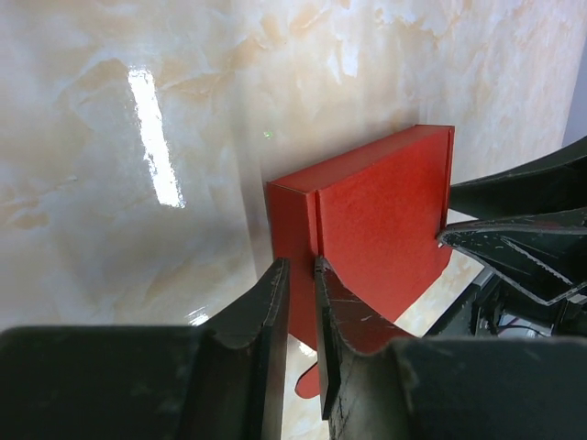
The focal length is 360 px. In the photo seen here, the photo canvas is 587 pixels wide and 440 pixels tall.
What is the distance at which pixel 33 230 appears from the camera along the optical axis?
0.319 feet

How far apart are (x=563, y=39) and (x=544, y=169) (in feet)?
1.087

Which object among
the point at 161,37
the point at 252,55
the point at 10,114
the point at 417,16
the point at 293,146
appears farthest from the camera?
the point at 417,16

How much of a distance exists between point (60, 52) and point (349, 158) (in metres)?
0.119

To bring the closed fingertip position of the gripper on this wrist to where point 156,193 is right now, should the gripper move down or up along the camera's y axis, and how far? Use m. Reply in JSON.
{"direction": "up", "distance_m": 0.028}

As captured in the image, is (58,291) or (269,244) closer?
(58,291)

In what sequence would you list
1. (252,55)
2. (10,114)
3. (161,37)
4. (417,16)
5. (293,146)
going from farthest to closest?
(417,16) > (293,146) > (252,55) > (161,37) > (10,114)

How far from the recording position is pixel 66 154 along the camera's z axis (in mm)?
98

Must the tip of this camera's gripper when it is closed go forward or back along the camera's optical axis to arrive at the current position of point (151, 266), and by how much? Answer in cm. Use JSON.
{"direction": "back", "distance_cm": 2.5}

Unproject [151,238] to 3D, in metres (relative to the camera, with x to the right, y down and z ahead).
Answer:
(-0.050, 0.006, 0.122)

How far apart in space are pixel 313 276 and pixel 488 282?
37.9 cm

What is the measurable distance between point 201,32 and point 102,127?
0.148ft

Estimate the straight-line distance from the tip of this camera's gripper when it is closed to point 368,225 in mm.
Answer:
40

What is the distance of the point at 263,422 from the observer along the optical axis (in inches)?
2.79

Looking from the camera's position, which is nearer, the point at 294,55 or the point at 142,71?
the point at 142,71

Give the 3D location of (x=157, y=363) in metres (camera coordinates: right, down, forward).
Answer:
(-0.013, 0.013, 0.032)

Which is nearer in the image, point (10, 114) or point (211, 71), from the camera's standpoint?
point (10, 114)

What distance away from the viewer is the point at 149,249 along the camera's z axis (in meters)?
0.123

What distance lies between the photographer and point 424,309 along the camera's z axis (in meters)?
0.321

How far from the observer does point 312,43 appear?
5.98 inches

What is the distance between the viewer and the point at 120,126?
0.349 ft

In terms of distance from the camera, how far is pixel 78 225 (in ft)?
0.344

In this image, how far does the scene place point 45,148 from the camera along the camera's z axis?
0.311 ft

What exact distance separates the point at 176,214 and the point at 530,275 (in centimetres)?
21.9

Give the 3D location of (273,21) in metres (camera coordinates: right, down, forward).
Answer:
(-0.009, -0.076, 0.136)

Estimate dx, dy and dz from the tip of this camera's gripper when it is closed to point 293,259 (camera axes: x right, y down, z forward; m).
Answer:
(-0.003, -0.002, 0.005)

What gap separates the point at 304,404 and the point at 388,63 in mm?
204
